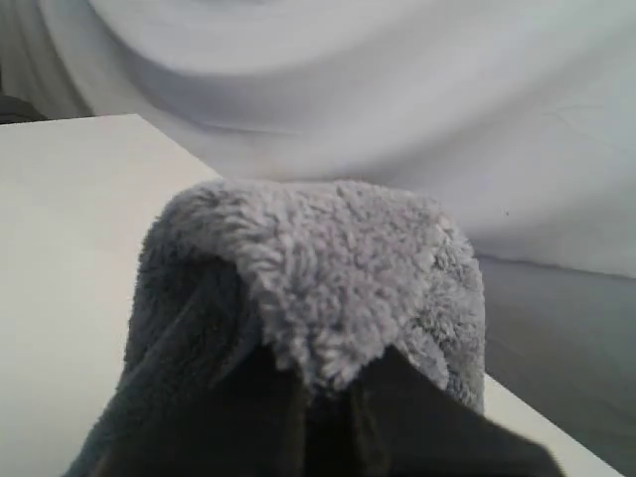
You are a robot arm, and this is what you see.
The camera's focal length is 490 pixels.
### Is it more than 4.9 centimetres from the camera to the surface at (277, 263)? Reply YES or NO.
YES

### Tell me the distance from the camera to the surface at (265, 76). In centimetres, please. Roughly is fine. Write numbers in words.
Ninety-three centimetres

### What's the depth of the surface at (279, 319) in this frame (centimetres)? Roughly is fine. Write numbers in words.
Eight centimetres

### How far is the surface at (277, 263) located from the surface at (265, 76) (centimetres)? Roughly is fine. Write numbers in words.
Eighty-nine centimetres

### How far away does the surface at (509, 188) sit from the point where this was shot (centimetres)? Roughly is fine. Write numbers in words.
Seventy-seven centimetres

